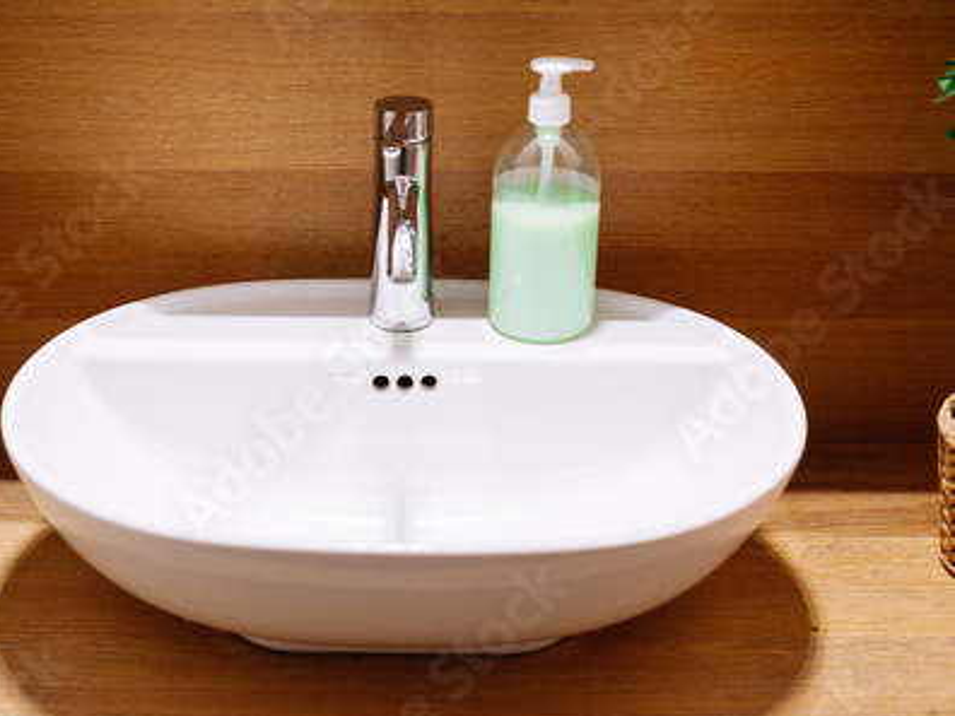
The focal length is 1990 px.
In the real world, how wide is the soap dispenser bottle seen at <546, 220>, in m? I'd put it at 0.072 m.
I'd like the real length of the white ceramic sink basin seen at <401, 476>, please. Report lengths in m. Estimated 0.528 m.
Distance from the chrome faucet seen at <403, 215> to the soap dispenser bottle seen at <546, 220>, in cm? Best guess: 9.8 cm.
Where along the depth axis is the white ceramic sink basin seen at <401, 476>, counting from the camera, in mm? 1364 mm.
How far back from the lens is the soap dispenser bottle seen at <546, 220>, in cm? 133.1 cm.
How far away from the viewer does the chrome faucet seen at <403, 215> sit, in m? Close to 1.357 m.
